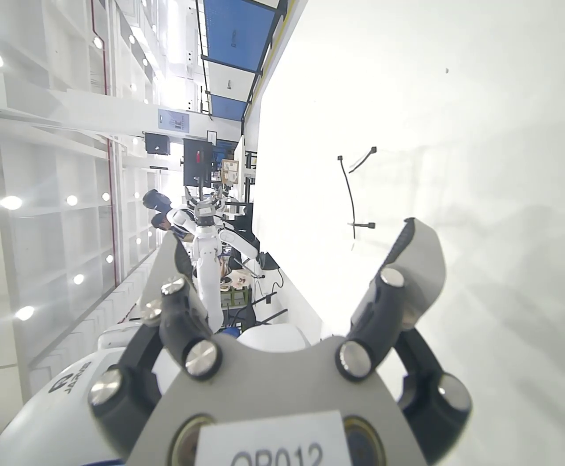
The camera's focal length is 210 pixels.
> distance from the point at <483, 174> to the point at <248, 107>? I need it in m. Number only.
5.50
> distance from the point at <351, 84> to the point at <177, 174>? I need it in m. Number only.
6.61
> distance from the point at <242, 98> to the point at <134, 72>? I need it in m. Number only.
3.36
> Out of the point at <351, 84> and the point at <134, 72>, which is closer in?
point at <351, 84>
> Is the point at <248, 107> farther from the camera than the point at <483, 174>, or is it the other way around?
point at <248, 107>
